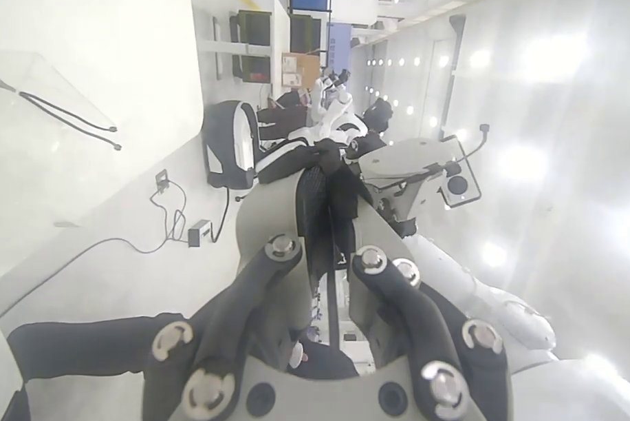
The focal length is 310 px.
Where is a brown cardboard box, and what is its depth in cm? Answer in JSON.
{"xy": [301, 69], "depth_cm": 217.5}
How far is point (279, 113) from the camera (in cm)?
287.5
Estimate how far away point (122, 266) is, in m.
1.404
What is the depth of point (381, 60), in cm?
668.0
